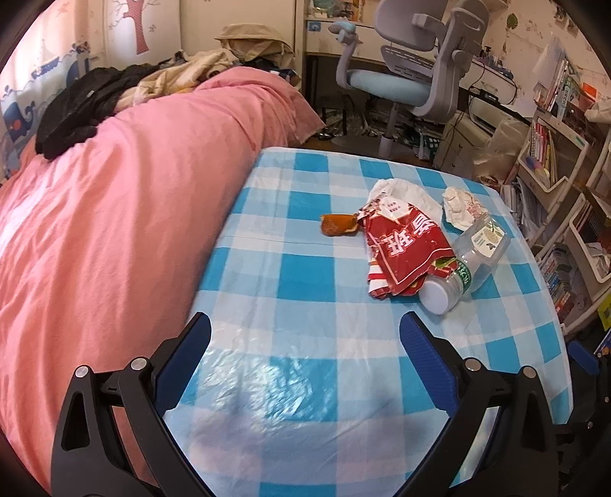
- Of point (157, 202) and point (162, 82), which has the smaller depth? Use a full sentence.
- Between point (157, 202) and point (162, 82), the one that comes first in depth is point (157, 202).
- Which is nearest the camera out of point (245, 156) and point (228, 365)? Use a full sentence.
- Point (245, 156) and point (228, 365) differ in depth, and the closer of them is point (228, 365).
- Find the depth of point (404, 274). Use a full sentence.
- Relative to the camera, point (404, 274) sits at a depth of 21.3 cm.
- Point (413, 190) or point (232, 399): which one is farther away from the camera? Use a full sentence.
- Between point (413, 190) and point (232, 399), the one lying at greater depth is point (413, 190).
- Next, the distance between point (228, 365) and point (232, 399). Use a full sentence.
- The direct distance between point (228, 365) and point (232, 399) works out to 2.9 cm.
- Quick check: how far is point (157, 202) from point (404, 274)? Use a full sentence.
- The segment joining point (157, 202) and point (404, 274) has a length of 27.6 cm.
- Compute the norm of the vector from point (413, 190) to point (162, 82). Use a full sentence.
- A straight line from point (413, 190) to point (162, 82) would be 78.5 cm long.
